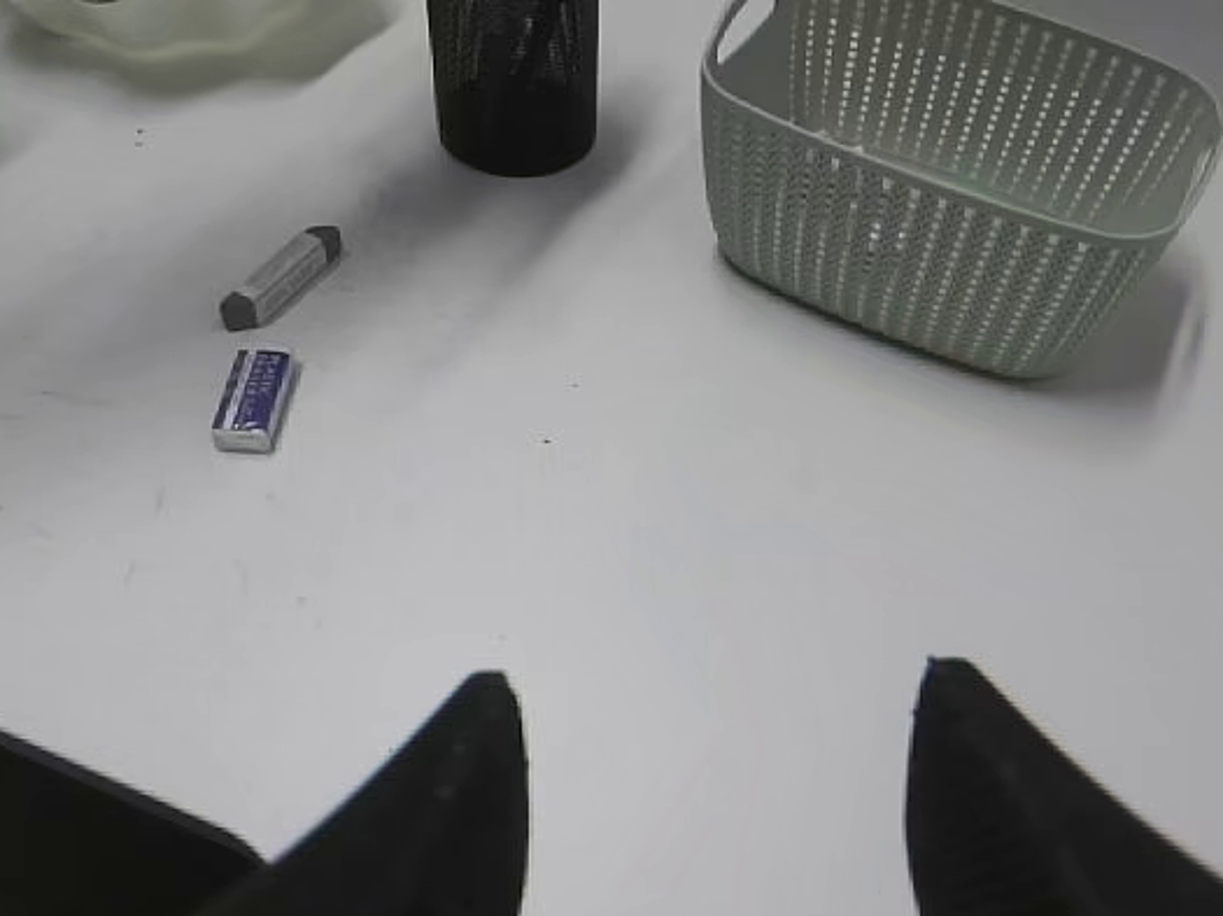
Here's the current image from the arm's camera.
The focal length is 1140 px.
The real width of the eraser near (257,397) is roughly two centimetres.
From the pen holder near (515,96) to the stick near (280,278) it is fourteen centimetres.
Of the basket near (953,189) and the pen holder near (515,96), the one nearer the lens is the basket.
